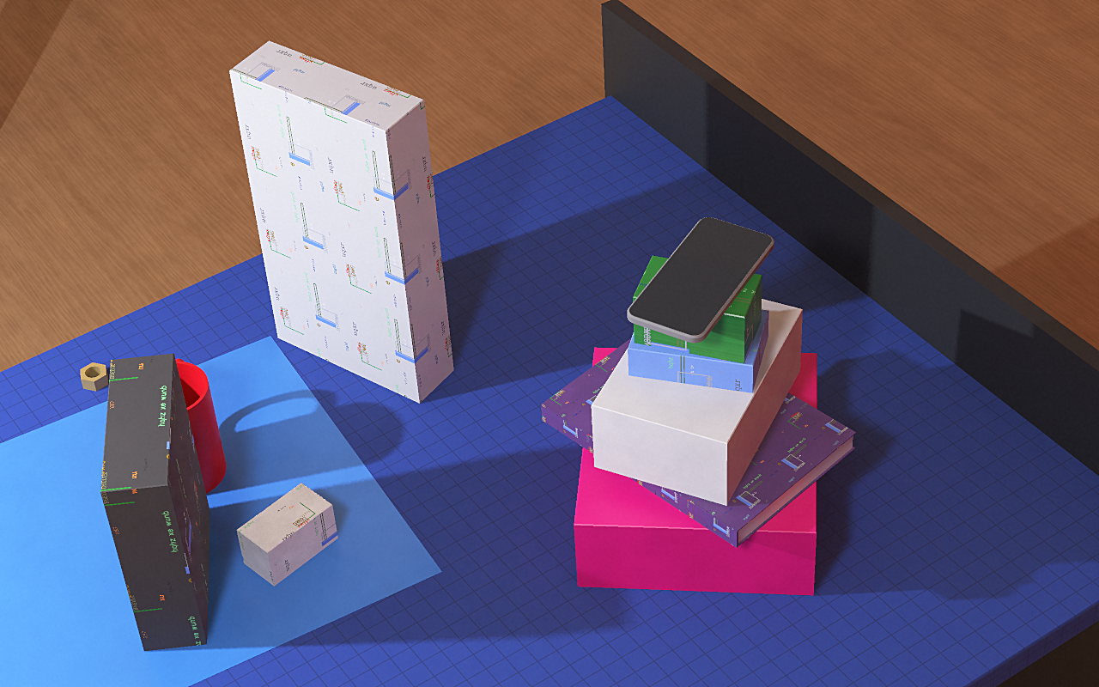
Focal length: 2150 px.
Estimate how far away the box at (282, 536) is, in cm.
194.3
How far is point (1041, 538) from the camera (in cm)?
195.5
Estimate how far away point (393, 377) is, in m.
2.128
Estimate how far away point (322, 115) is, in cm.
194.4
